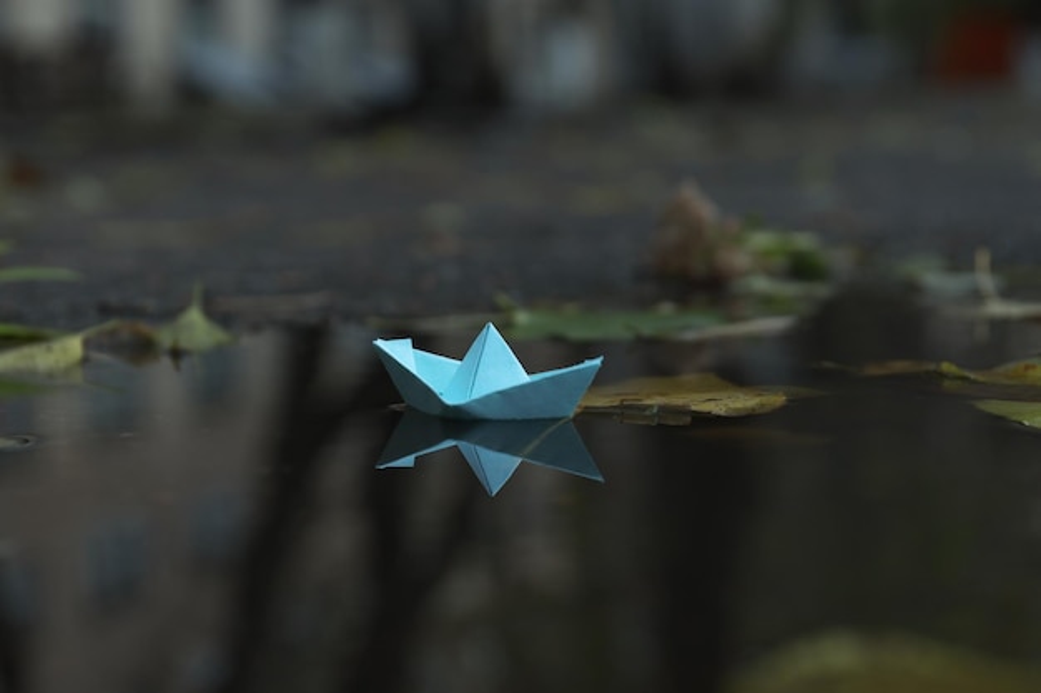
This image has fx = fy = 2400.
distance the blue paper boat at (483,381) to the green leaf at (682,396):
0.116 m.
the blue paper boat at (483,381) camera depth:
1.076 m.
farther of the point at (644,409) and the point at (98,511):
The point at (644,409).
